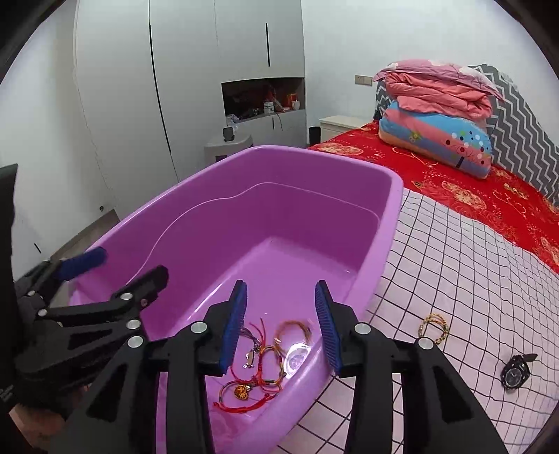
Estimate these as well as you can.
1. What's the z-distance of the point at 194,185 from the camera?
27.0 centimeters
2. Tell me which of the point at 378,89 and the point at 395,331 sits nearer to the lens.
the point at 395,331
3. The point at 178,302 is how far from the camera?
29.3 centimeters
